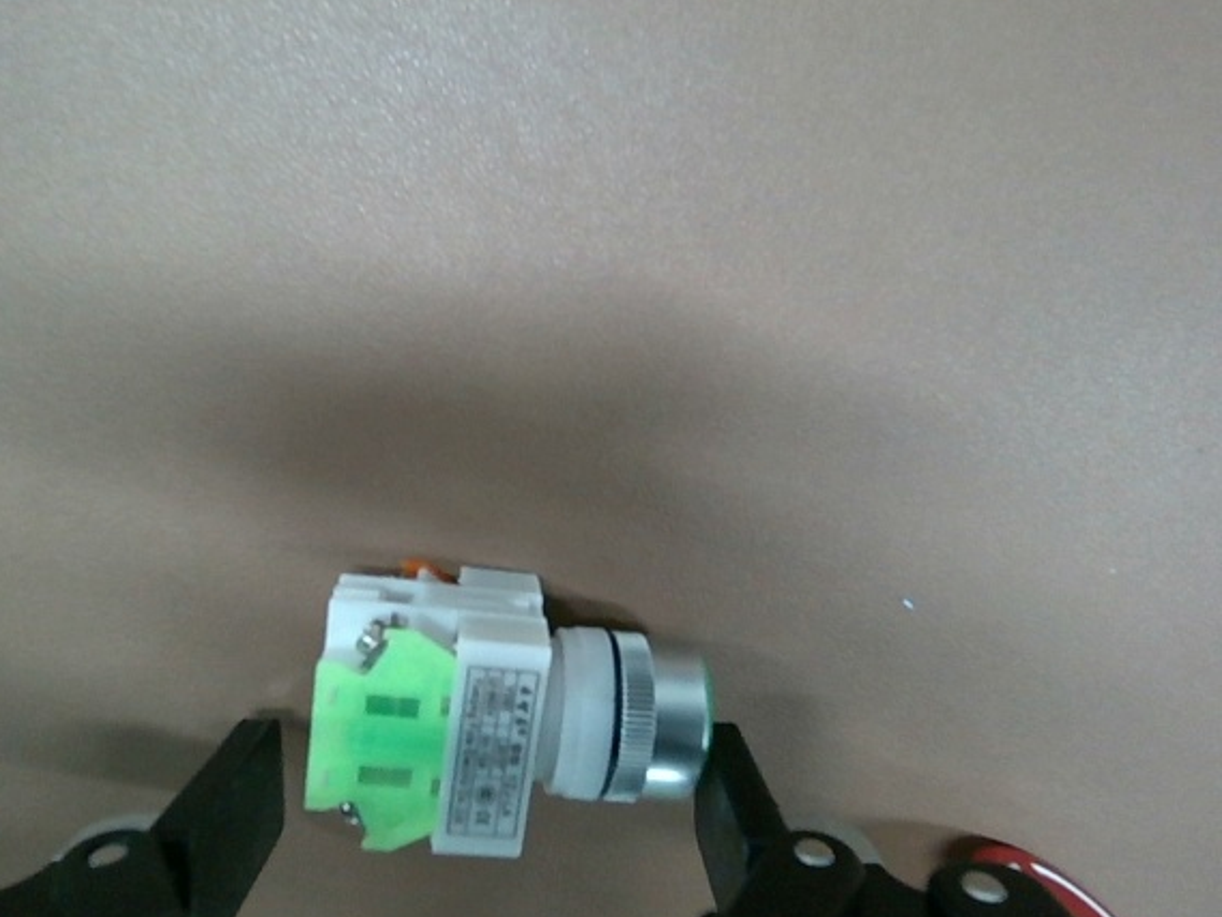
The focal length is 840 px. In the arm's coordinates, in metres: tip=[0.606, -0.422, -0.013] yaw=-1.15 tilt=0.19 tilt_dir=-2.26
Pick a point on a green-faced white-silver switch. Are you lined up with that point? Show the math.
Green-faced white-silver switch: at (471, 739)
Spot straight below the gripper: (489, 751)
Gap right in the picture ≈ -0.002 m
Gap up in the picture ≈ 0.026 m
Picture right, in the arm's axes = (cos(yaw), sin(yaw)) = (cos(-1.15), sin(-1.15)) = (0.408, -0.913)
Picture up, in the arm's axes = (-sin(yaw), cos(yaw)) = (0.913, 0.408)
Move = gap right × picture right + gap up × picture up = -0.002 × (0.408, -0.913) + 0.026 × (0.913, 0.408) = (0.023, 0.012) m
Target = tip + move = (0.606, -0.422) + (0.023, 0.012) = (0.629, -0.410) m
Distance to move = √(0.023² + 0.012²) = 0.026 m
Lined up (within 0.02 m)? 0.026 ≥ 0.02, so no
